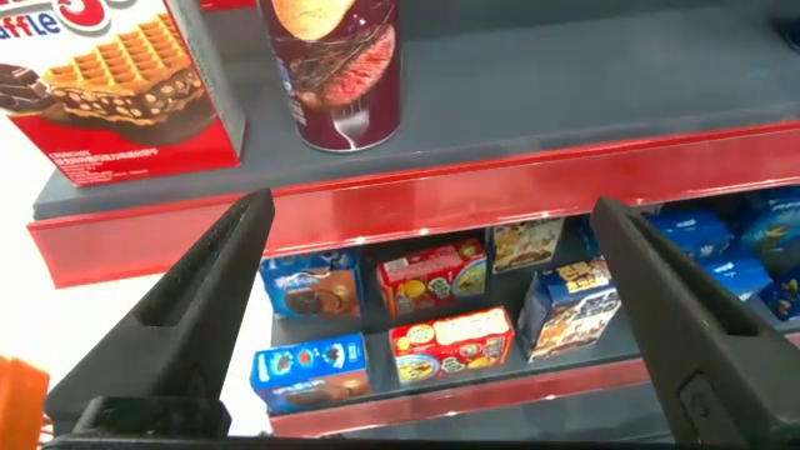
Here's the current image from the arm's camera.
Q1. How long do you think the orange cake box at (x=445, y=345) is (centimeters)?
A1. 13.3

Q2. Which is farther from the spot the photo was taken from, the orange cake box at (x=445, y=345) or the maroon chip can at (x=334, y=36)?
A2. orange cake box

